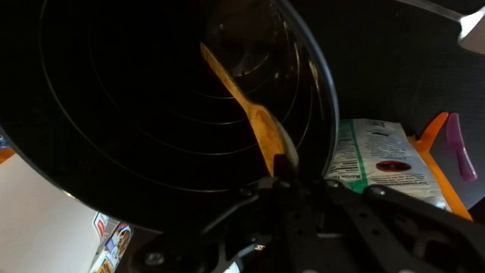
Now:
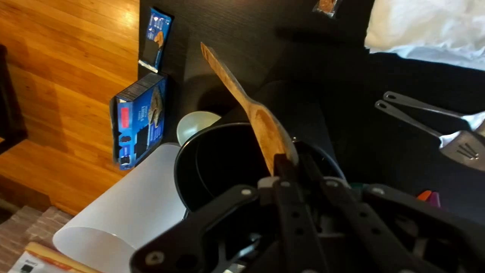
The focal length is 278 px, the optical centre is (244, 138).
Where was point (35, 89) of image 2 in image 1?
out of view
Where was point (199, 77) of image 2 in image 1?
out of view
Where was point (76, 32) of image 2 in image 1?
out of view
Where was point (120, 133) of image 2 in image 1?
out of view
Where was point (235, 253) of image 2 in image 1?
on the gripper
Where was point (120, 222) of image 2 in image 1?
out of view
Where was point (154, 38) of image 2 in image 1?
out of view
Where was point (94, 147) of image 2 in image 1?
hidden
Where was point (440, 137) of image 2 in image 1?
[457, 18]
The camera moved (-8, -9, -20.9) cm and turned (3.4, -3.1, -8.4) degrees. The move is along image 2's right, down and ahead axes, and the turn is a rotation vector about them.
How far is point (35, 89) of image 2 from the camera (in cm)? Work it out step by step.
In image 1: out of view, so can't triangulate
Depth by eye ≈ 188.4 cm
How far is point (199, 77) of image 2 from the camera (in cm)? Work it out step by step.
In image 1: out of view, so can't triangulate
Depth by eye ≈ 65.7 cm
